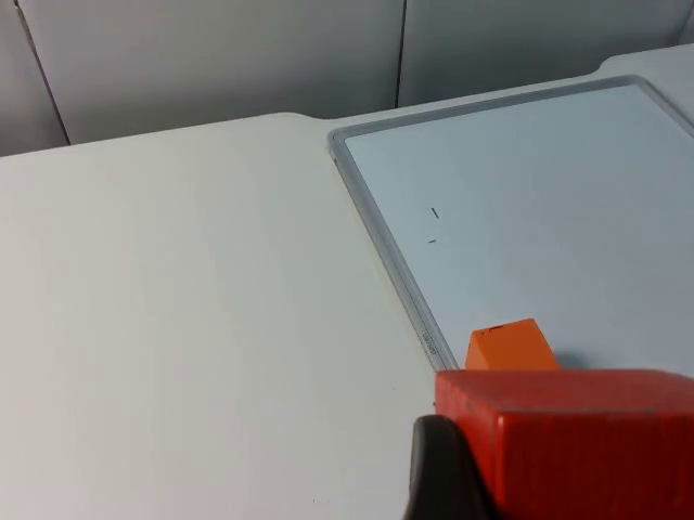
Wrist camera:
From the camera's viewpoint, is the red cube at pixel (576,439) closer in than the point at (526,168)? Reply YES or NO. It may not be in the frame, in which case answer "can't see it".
YES

